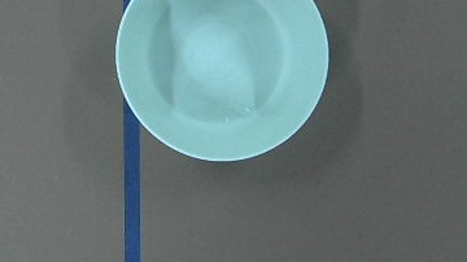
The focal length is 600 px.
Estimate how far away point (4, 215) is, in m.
0.38
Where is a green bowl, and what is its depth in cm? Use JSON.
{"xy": [223, 51], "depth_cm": 38.2}
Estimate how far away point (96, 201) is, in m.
0.39
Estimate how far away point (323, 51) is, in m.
0.34
